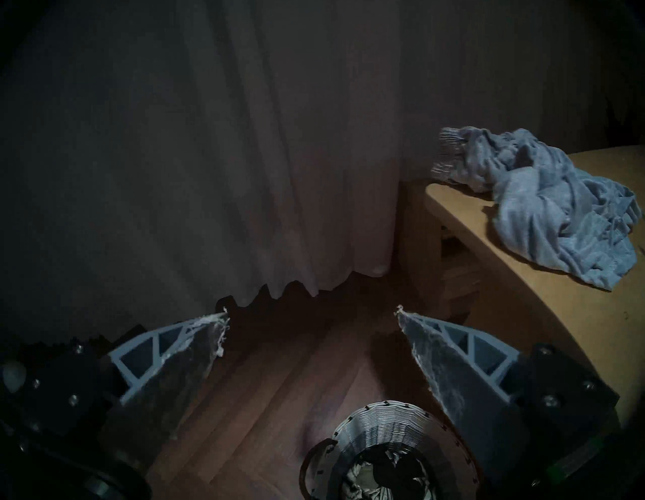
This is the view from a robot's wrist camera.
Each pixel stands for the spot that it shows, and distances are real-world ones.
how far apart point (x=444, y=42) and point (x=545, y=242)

Around 83 centimeters.

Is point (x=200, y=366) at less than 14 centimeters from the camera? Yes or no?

Yes.

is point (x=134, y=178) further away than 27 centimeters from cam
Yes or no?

Yes.

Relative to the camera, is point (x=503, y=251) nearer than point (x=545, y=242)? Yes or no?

No.

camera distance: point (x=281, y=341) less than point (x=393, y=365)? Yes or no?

No.

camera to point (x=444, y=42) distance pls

Around 63 centimeters.

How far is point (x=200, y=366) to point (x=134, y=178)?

Around 80 centimeters.

